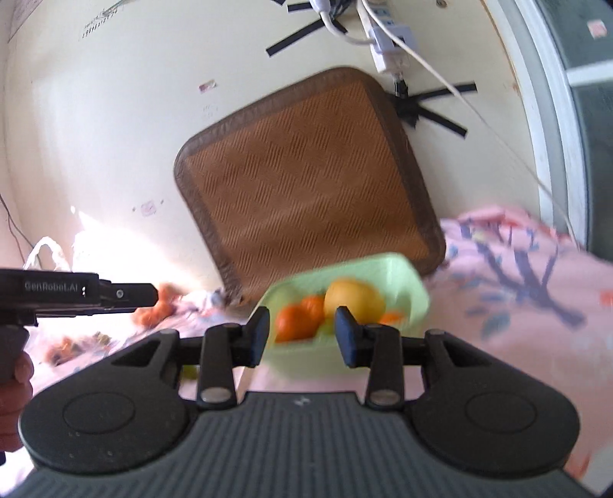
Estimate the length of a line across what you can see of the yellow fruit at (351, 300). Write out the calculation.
Real size ≈ 6.0 cm
Edge pixels: (324, 299), (385, 302)
Size in pixels = √((385 - 324)² + (302 - 299)²) = 61 px
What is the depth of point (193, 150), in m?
0.45
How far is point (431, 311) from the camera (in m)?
0.29
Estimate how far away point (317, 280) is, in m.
0.37
